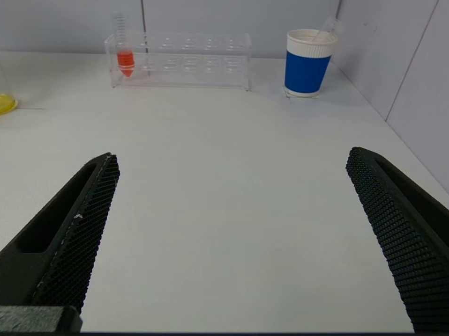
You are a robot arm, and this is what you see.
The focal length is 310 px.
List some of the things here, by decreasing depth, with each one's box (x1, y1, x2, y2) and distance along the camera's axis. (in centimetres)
- plastic centrifuge tube: [112, 12, 135, 77]; 50.2 cm
- blue paper cup: [284, 29, 338, 97]; 46.1 cm

